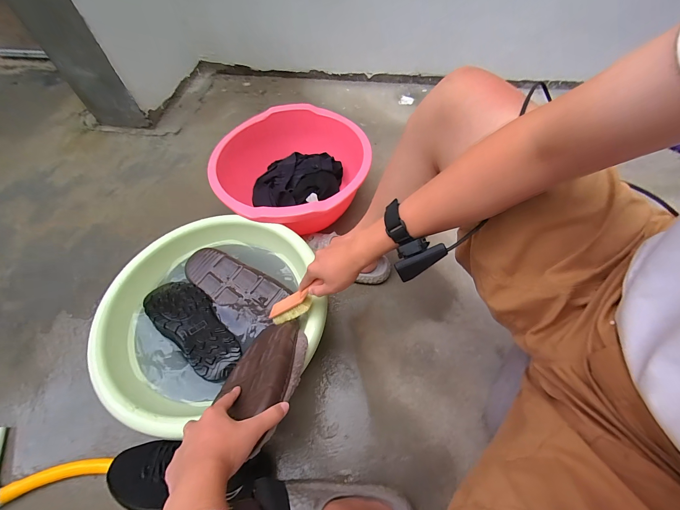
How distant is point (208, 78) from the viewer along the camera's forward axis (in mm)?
1462

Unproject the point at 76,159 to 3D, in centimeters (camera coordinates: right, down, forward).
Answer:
(-108.9, -39.6, 119.5)

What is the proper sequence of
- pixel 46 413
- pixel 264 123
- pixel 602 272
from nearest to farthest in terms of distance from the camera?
pixel 602 272 → pixel 46 413 → pixel 264 123

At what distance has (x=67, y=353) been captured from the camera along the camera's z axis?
74.8 centimetres

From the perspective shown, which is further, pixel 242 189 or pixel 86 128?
pixel 86 128

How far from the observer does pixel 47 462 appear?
24.44 inches

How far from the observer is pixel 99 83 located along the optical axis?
1093 mm

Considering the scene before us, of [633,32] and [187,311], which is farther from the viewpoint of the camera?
[633,32]

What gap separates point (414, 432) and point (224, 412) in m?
0.44

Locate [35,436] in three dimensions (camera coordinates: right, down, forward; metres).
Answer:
(-0.684, 0.408, 0.648)

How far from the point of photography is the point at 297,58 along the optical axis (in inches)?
52.34

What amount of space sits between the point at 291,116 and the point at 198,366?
0.79m

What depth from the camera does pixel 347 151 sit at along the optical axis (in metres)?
1.00

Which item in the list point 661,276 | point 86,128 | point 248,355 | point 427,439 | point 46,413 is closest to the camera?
point 661,276

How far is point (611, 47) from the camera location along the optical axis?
1373 mm

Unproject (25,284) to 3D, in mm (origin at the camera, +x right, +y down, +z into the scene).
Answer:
(-931, 86, 854)

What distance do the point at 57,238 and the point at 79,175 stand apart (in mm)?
331

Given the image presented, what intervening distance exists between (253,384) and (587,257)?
478mm

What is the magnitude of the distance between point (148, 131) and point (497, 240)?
4.733 ft

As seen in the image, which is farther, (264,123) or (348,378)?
(264,123)

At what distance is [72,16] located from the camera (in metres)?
0.88

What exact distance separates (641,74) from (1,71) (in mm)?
2724

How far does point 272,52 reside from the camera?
1.32m
